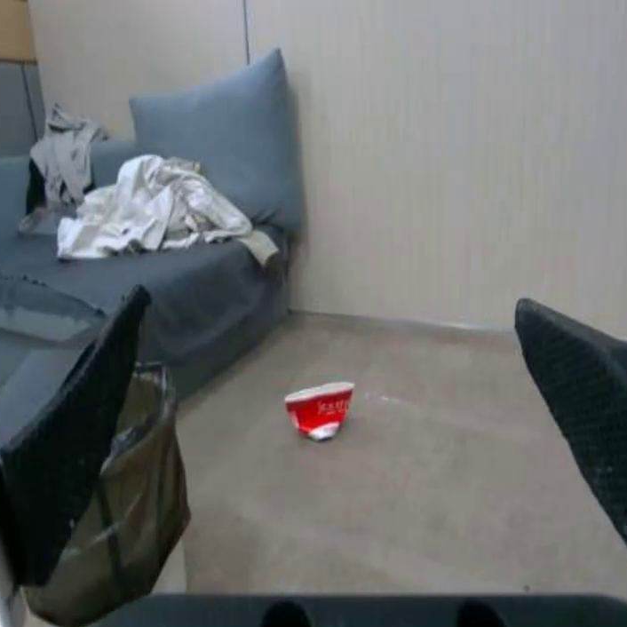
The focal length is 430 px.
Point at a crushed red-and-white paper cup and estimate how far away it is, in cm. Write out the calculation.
Pixel: (318, 409)
Endpoints: (291, 419), (348, 406)
Apparent size = sqrt((348 - 291)**2 + (419 - 406)**2) = 58 px
Physical size ~ 13.4 cm
Depth = focal length * physical size / apparent size = 430 * 13.4 / 58 = 99.3 cm
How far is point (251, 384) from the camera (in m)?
1.219
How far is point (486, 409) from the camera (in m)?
0.980
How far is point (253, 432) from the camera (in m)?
1.024
